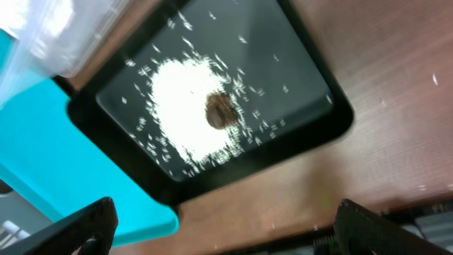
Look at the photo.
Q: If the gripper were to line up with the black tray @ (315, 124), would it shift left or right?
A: right
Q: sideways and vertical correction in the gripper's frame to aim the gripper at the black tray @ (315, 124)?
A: 9.6cm to the right and 2.9cm down
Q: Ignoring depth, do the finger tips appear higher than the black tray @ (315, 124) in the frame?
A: no
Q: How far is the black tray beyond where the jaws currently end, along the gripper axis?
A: 15.4cm
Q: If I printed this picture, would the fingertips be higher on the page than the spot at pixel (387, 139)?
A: no
